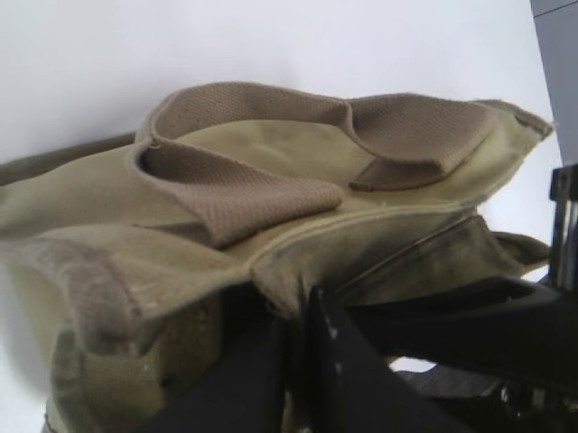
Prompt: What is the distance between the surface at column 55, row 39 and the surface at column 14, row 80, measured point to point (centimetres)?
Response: approx. 3.5 cm

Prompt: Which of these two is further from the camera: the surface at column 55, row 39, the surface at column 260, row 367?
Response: the surface at column 55, row 39

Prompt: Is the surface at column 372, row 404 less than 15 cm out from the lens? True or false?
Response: true

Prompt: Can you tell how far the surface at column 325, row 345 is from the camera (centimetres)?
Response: approx. 8.8 cm

